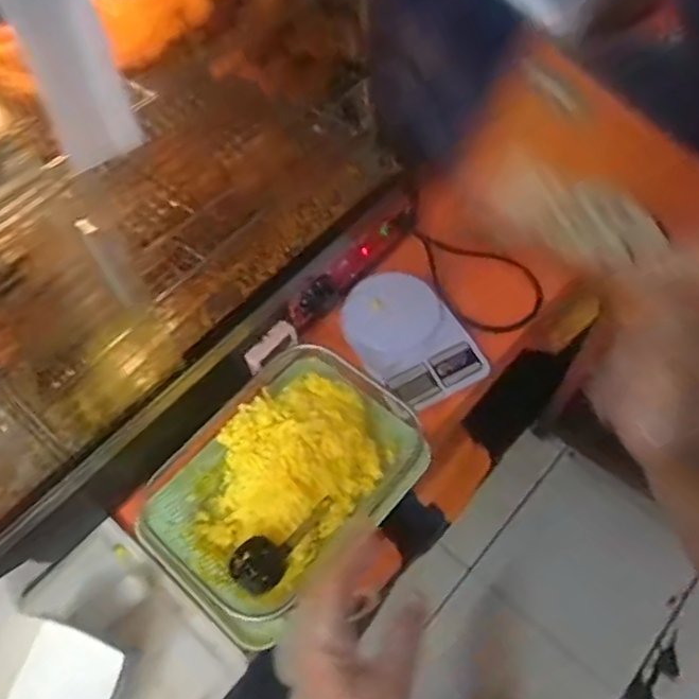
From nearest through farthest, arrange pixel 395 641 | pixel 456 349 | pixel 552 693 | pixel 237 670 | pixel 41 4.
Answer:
pixel 41 4
pixel 395 641
pixel 237 670
pixel 456 349
pixel 552 693

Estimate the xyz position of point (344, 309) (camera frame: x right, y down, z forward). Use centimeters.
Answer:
(-0.7, -5.2, 83.4)

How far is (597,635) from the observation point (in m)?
1.42

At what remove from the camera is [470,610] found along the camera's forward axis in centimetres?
149.4

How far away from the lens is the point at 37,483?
2.207 ft

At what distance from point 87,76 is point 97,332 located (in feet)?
1.42

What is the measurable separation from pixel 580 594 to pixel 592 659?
135 mm

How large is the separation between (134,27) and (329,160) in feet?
1.04

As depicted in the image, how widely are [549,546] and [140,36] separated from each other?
51.93 inches

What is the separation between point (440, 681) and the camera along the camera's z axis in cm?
143.1

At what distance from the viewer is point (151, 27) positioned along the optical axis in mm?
558

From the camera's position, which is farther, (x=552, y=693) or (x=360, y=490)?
(x=552, y=693)

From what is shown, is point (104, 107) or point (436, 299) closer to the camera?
point (104, 107)

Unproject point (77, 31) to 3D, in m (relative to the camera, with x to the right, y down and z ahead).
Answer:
(-0.159, -0.187, 0.380)

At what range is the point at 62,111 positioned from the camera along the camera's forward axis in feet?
1.31

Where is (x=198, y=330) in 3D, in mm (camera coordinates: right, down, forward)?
(-175, -22, 752)

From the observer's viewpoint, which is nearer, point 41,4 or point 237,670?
point 41,4

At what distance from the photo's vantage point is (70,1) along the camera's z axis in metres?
0.37

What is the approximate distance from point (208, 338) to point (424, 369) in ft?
0.89

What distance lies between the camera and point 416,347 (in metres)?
0.82

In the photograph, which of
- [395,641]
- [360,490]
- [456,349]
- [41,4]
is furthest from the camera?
[456,349]

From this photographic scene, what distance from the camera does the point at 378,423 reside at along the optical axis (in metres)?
0.78

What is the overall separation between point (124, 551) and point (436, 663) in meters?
0.99
